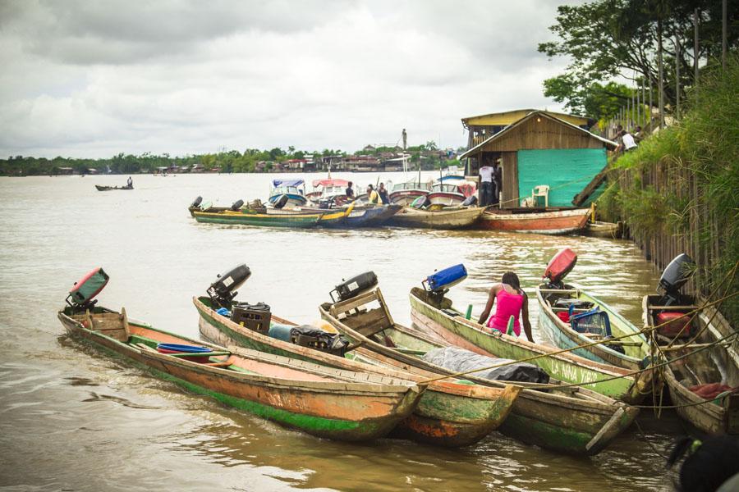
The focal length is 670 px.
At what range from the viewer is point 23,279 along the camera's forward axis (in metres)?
18.4

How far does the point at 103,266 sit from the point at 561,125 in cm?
1733

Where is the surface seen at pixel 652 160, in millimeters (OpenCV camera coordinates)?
(5542, -1681, 13133)

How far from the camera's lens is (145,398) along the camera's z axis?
27.5ft

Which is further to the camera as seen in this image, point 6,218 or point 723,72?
point 6,218

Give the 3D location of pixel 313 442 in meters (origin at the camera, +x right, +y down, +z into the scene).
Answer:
(-0.56, 1.94, 6.63)

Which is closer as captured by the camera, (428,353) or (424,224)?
(428,353)

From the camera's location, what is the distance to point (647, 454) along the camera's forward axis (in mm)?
6199

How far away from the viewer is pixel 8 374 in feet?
32.1

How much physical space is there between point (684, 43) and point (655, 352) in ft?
58.6

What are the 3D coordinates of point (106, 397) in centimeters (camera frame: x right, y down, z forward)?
(-334, 192, 851)

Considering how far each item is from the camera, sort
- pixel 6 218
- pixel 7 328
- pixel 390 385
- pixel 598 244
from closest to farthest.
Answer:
pixel 390 385 → pixel 7 328 → pixel 598 244 → pixel 6 218

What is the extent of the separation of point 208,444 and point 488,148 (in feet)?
69.1

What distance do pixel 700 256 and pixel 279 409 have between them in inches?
236

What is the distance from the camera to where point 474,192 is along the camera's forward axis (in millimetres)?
37312

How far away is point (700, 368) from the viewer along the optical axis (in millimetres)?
7547

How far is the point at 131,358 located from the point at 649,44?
72.7 feet

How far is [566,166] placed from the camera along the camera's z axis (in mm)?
25938

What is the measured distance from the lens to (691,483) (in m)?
2.67

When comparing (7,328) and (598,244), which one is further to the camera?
(598,244)

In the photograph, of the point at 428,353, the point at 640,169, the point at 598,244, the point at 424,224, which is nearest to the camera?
the point at 428,353

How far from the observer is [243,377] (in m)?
7.11

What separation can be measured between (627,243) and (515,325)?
14.6 m
